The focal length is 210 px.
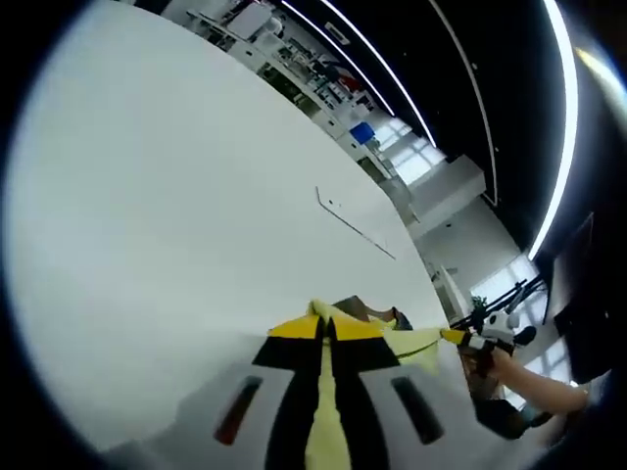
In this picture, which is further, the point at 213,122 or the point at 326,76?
the point at 326,76

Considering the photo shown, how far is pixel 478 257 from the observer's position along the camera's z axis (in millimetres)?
3856

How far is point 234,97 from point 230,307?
1.456 ft

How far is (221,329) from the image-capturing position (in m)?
0.13

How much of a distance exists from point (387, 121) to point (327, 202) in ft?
23.92

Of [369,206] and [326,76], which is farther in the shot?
[326,76]

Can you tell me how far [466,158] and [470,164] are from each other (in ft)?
0.73

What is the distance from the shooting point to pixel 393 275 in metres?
0.48

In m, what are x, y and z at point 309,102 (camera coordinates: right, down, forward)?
(-0.179, -1.634, 2.299)

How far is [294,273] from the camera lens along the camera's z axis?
8.84 inches

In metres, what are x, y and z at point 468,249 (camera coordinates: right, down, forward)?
(3.526, 0.481, 4.084)

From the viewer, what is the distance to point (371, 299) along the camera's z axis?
12.92 inches

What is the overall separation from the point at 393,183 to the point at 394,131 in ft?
14.73

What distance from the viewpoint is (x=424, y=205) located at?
13.615 ft

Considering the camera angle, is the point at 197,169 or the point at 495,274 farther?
the point at 495,274

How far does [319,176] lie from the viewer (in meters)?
0.47

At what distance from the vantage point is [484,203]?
4.15 metres

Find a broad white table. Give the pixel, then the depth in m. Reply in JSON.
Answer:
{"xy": [176, 196], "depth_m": 0.153}
